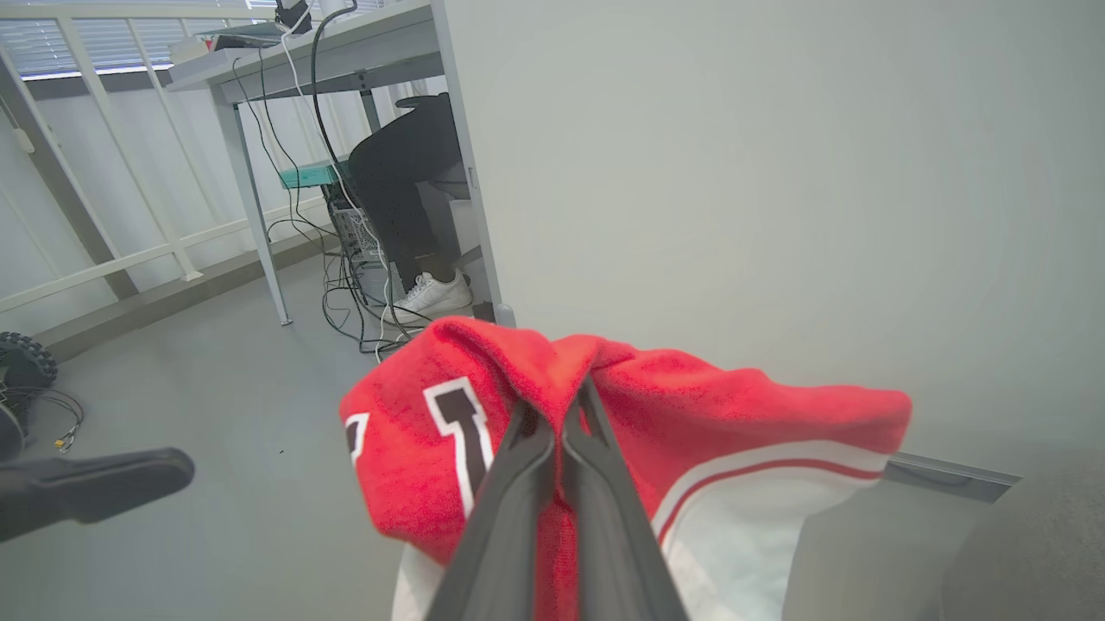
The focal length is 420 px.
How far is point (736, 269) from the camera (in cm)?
62.3
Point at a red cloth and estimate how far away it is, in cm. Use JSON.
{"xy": [696, 412], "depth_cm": 11.2}
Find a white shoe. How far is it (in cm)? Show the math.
Location: (435, 298)
Opposite edges: (393, 304), (466, 283)
Size in pixels = √((466 − 393)² + (304 − 283)²) = 76 px
Actual size ≈ 25.9 cm
Depth = focal length × actual size / size in pixels = 420 × 25.9 / 76 = 143.1 cm
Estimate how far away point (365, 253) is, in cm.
140.0
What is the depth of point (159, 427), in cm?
108.4
